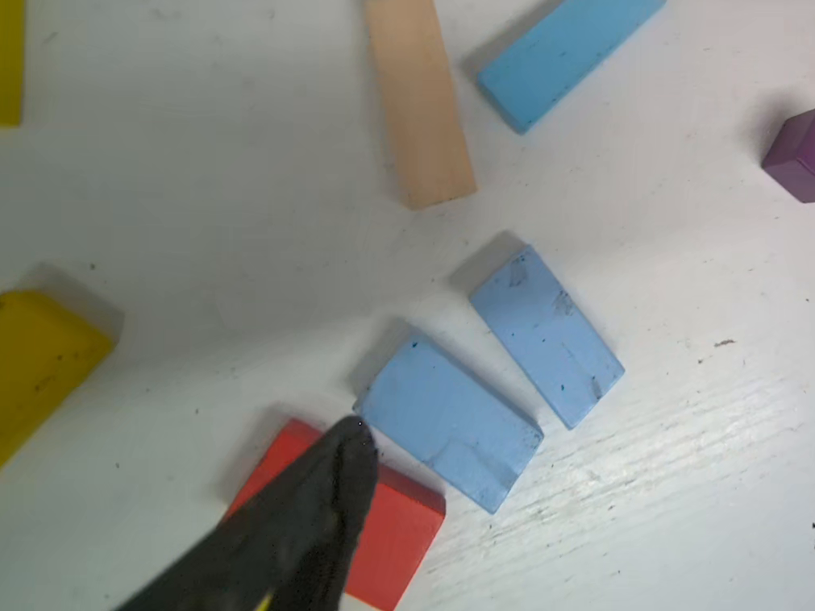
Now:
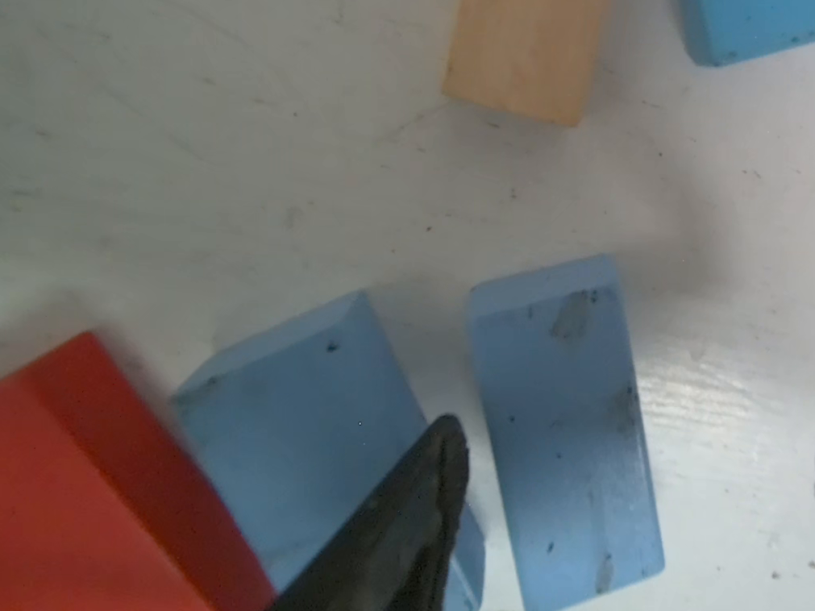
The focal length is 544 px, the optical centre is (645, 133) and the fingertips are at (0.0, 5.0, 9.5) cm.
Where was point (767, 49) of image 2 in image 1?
[544, 110]
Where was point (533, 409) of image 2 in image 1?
[520, 324]
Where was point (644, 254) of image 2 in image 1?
[542, 236]
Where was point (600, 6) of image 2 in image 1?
[462, 134]
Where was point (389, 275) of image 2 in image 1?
[425, 312]
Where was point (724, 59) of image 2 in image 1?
[527, 125]
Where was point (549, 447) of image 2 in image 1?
[537, 339]
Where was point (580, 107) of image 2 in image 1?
[475, 181]
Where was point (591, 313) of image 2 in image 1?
[525, 266]
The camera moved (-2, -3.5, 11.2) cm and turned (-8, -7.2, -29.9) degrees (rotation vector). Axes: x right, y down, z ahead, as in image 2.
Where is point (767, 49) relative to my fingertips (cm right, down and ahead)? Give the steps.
In image 1: (544, 110)
Lens distortion: small
Corrected for the turn = (544, 110) rotated by (8, 7.2, 29.9) degrees = (654, 7)
Shift in x = 654 − 767 = -113 px
Pixels from centre = 654 − 645 = 9 px
Depth = (focal length × move right − pixels from centre × move ahead) ÷ shift = (544 × (-2) − 9 × 11.2) ÷ (-113) = (-1088 − 100.8) ÷ (-113) = -1188.8 ÷ (-113) = 10.5 cm
Right of the camera = (x − centre x) × depth ÷ focal length = (767 − 645) × 10.5 ÷ 544 = 2.4 cm
Down from the camera = (y − centre y) × depth ÷ focal length = (49 − 133) × 10.5 ÷ 544 = -1.6 cm
Offset = (right, down, depth) − fingertips = (2.4, -1.6, 10.5) − (0.0, 5.0, 9.5) = (2.4, -6.6, 1.0) cm
Would closing now pinch that exact spot? no
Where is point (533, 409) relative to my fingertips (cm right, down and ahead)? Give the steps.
In image 1: (520, 324)
Lens distortion: small
Corrected for the turn = (520, 324) rotated by (8, 7.2, 29.9) degrees = (535, 176)
Shift in y = 176 − 409 = -233 px
Pixels from centre = 176 − 133 = 43 px
Depth = (focal length × move down − pixels from centre × move ahead) ÷ shift = (544 × (-3.5) − 43 × 11.2) ÷ (-233) = (-1904 − 481.6) ÷ (-233) = -2385.6 ÷ (-233) = 10.2 cm
Right of the camera ≈ -2.1 cm
Down from the camera ≈ 4.8 cm
Offset = (right, down, depth) − fingertips = (-2.1, 4.8, 10.2) − (0.0, 5.0, 9.5) = (-2.1, -0.2, 0.7) cm
Would closing now pinch that exact spot? maybe
